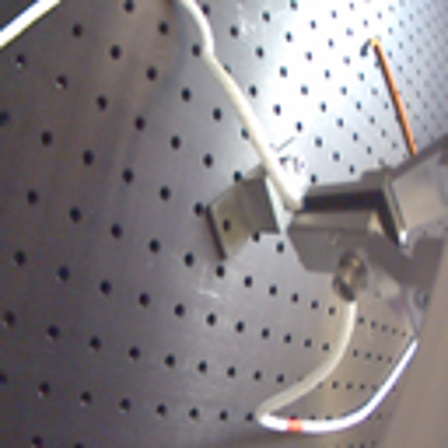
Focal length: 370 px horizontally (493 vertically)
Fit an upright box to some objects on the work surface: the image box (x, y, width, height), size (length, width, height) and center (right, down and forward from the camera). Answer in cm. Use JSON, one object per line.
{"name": "metal bracket", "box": [206, 168, 84, 91], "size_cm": [3.7, 3.0, 2.9], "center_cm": [1.5, -0.3, 23.5]}

